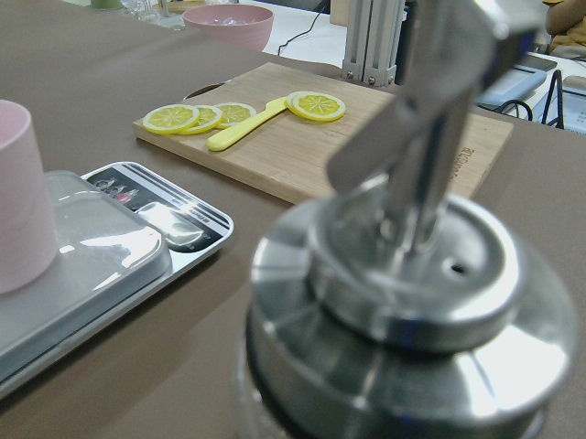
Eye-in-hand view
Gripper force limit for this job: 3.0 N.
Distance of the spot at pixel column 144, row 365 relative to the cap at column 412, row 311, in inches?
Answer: 7.7 inches.
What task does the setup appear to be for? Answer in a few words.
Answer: Preparing a lemon drink
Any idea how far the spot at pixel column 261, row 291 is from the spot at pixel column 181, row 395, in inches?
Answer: 5.8 inches.
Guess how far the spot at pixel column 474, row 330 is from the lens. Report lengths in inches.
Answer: 3.5 inches.
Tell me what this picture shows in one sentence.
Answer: A shiny metal top fills the foreground, with a wooden board holding lemon slices and a yellow-handled utensil behind it, and a pink cup on a silver kitchen scale to the left.
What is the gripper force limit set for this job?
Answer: The gripper force limit is 3.0 N.
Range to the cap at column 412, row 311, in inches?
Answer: 3.4 inches.
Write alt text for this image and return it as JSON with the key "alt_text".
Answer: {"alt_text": "Close view of a metal lid above a brown table, with lemon slices and a yellow utensil on a wooden board and a pink cup on a scale."}
